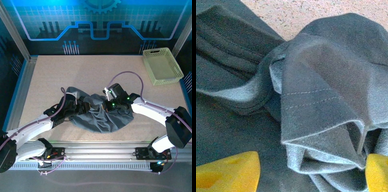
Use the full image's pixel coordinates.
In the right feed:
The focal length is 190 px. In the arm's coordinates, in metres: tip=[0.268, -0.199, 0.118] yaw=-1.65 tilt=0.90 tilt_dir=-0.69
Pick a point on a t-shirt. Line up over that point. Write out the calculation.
T-shirt: pixel (344, 88)
Where the gripper would land: (246, 150)
Error right in the image ~ 0.020 m
Error up in the image ~ 0.040 m
Image right, in the arm's axes = (cos(yaw), sin(yaw)) = (cos(-1.65), sin(-1.65)) = (-0.079, -0.997)
Image up, in the arm's axes = (-sin(yaw), cos(yaw)) = (0.997, -0.079)
Move = error right * image right + error up * image up = 0.020 * (-0.079, -0.997) + 0.040 * (0.997, -0.079) = (0.038, -0.023) m
New position = tip + move = (0.268, -0.199) + (0.038, -0.023) = (0.306, -0.222) m
Length of the move = sqrt(0.038**2 + (-0.023)**2) = 0.044 m
Lined up to begin with (within 0.02 m)? 0.044 >= 0.02, so no
